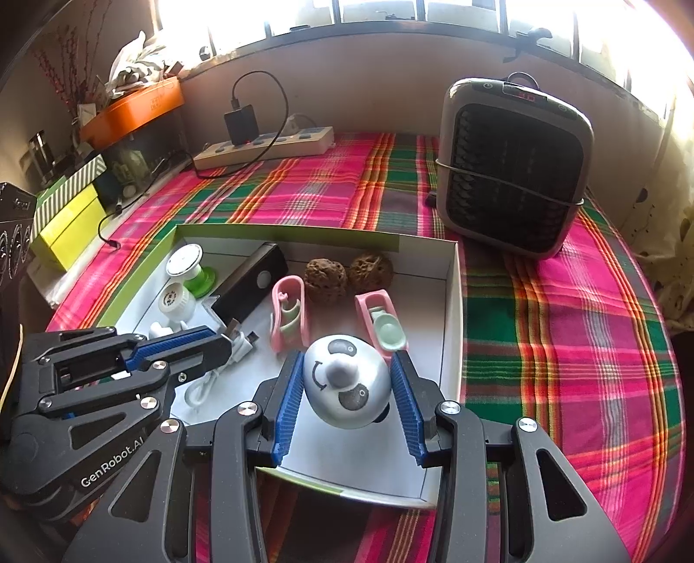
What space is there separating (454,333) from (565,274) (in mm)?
148

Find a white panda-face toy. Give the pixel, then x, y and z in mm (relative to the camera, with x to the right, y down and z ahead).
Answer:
(345, 381), at (0, 37, 103)

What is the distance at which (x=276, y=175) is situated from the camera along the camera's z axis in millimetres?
323

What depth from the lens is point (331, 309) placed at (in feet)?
0.56

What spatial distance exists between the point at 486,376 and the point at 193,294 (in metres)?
0.21

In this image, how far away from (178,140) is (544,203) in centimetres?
67.7

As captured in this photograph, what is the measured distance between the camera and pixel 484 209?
171 mm

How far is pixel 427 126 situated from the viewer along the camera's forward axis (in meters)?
0.39

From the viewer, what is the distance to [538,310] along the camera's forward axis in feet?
0.50

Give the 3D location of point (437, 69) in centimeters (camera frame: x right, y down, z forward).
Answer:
(14.9, -35.5, 29.9)

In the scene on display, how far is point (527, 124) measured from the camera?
0.375ft

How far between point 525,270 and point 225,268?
0.25m

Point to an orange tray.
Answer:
(135, 108)

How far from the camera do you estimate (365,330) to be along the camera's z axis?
150 mm

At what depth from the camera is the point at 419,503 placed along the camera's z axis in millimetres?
71

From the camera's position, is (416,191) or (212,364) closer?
(212,364)

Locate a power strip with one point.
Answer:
[296,147]

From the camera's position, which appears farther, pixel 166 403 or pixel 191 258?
pixel 191 258

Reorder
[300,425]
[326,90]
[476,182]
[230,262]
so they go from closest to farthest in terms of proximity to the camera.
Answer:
[300,425], [476,182], [230,262], [326,90]

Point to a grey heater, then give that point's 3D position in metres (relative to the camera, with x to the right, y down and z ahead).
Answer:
(512,169), at (0.113, -0.081, 0.140)

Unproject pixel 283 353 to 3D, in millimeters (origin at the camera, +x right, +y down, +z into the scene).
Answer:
(-37, 38, 156)
